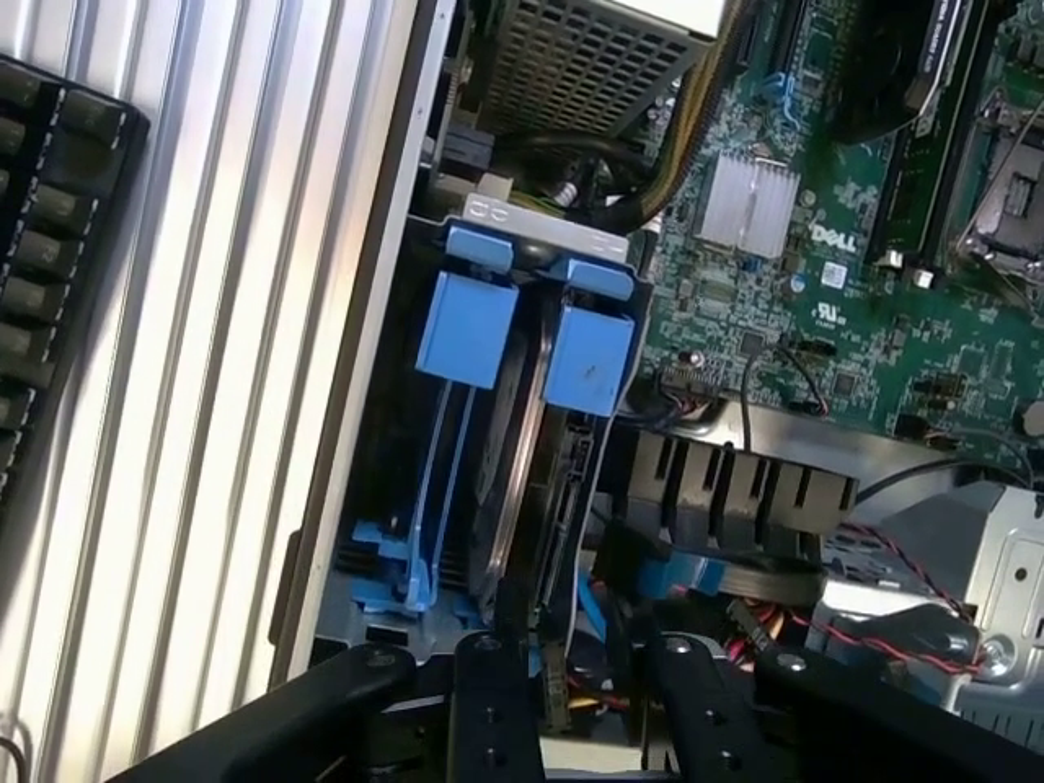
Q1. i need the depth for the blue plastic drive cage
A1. Relative to the camera, the blue plastic drive cage sits at a depth of 20.5 cm.

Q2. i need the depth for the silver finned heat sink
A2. Relative to the camera, the silver finned heat sink sits at a depth of 31.1 cm.

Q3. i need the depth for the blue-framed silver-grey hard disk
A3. Relative to the camera, the blue-framed silver-grey hard disk sits at a depth of 18.0 cm.

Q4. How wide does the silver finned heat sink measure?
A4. The width across the silver finned heat sink works out to 4.7 cm.

